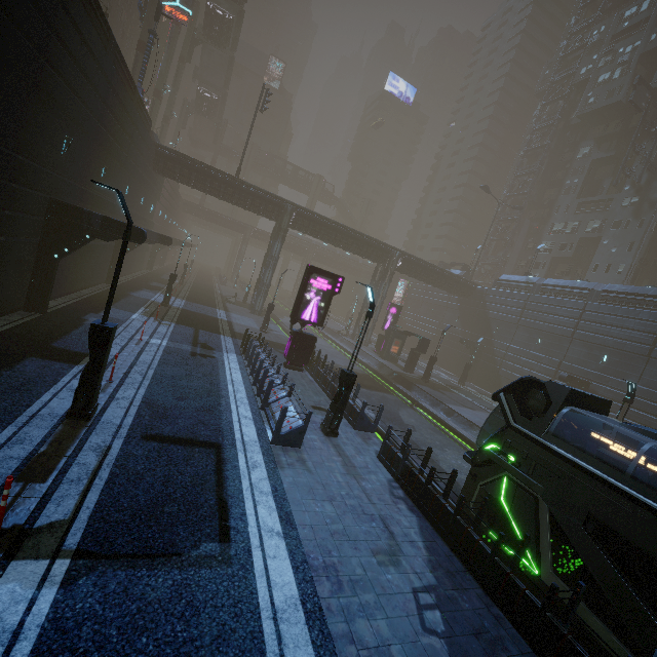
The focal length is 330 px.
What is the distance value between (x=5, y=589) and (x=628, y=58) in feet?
239

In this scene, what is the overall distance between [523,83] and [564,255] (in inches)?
1969

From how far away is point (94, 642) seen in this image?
4.09 metres

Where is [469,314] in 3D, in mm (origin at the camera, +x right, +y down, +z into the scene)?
(18799, -1846, 43750)

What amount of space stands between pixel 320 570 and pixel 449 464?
38.9 ft

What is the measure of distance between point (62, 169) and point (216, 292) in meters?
29.4

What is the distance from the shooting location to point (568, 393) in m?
8.37

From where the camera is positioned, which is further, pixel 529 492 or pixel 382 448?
pixel 382 448

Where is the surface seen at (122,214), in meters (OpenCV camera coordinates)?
(-15.35, -8.54, 24.50)

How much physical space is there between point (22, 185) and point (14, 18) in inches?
197

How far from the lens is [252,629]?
4832 millimetres

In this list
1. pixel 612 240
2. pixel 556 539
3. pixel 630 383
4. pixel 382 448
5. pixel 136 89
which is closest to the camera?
pixel 556 539

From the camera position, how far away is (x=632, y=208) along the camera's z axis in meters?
42.4

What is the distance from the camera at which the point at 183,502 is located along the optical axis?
6738 mm

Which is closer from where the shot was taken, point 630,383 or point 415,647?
point 415,647

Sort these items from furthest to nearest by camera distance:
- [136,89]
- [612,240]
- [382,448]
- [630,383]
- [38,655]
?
1. [612,240]
2. [136,89]
3. [630,383]
4. [382,448]
5. [38,655]

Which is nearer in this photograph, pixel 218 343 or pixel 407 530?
pixel 407 530

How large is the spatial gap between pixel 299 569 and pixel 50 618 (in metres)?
3.65

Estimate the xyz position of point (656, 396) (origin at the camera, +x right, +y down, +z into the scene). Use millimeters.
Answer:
(24789, 5160, 24828)

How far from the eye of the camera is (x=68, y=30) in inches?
452

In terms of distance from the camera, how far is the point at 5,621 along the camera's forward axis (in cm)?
399

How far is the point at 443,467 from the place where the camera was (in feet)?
51.3

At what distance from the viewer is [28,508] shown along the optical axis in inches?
215
